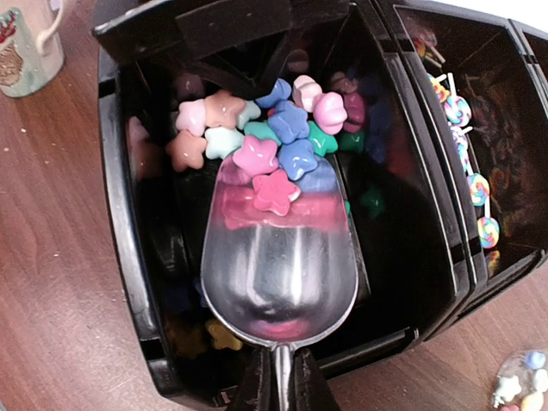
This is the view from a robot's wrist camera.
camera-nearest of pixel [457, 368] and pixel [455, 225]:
pixel [455, 225]
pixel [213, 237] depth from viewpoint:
11 cm
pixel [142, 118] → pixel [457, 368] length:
28 cm
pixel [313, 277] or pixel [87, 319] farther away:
pixel [87, 319]
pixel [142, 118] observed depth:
11 cm
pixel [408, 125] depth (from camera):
10 cm
